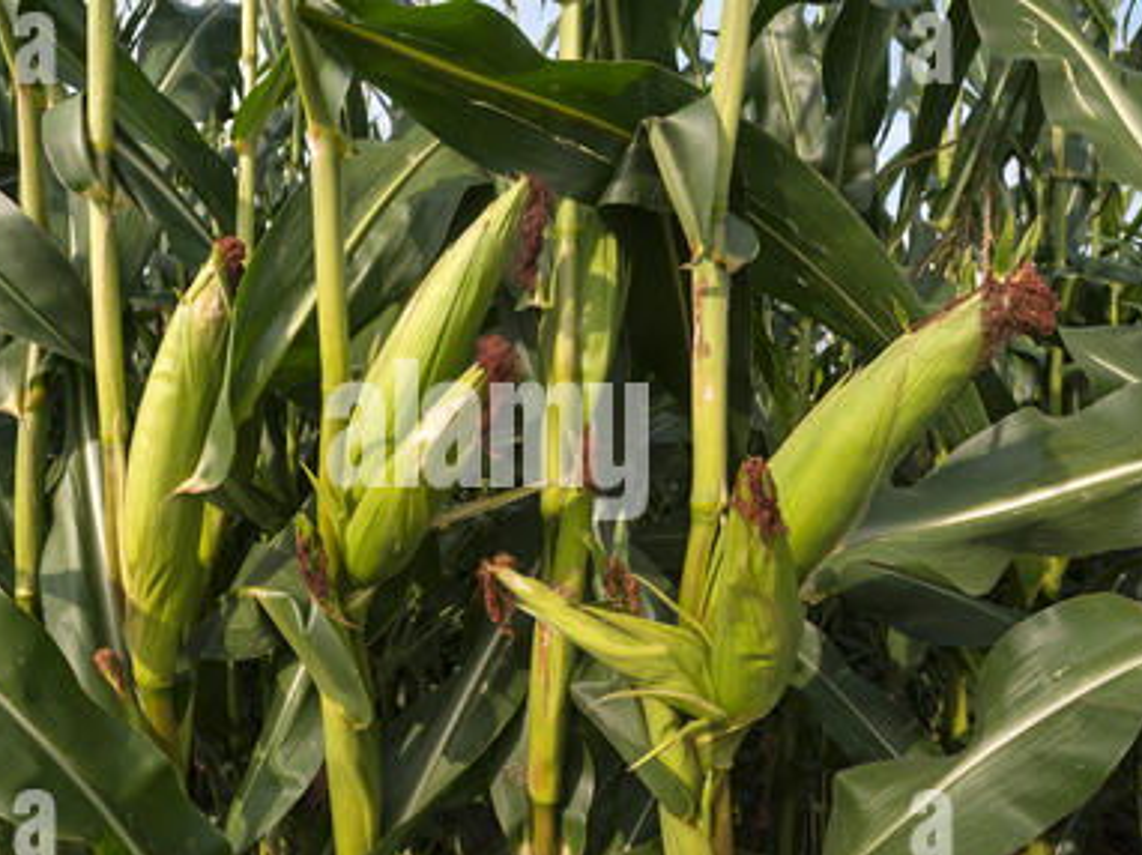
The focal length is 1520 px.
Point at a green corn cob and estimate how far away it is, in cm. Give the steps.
Pixel: (159, 485)
Edge pixels: (159, 736), (225, 240)
Span in the image = √((225 - 159)² + (736 - 240)²) = 500 px
Physical span ≈ 26.0 cm
Depth = focal length · physical span / span in the image = 1520 · 26.0 / 500 = 79.0 cm
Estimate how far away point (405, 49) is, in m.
0.732
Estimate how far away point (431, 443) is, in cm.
70.7
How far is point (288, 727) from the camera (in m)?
0.836
